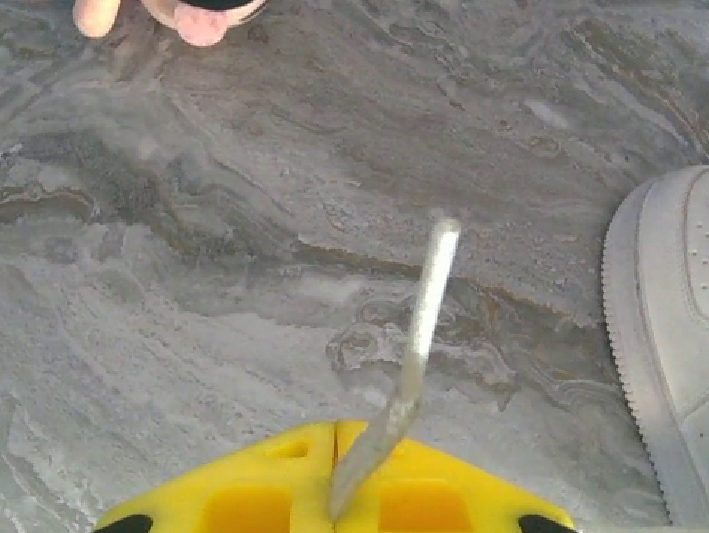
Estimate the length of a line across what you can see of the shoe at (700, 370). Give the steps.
Real span ≈ 19.1 cm
Opposite edges: (700, 166), (700, 527)
Span in pixels = 527 − 166 = 361 px
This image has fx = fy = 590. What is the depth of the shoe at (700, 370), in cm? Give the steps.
Distance from the camera = focal length × real span / span in pixels = 590 × 19.1 / 361 = 31.2 cm
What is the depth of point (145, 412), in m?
0.293
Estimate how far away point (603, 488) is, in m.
0.308
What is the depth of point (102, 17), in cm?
34.2
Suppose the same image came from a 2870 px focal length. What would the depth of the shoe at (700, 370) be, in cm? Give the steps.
Distance from the camera = focal length × real span / span in pixels = 2870 × 19.1 / 361 = 151.8 cm
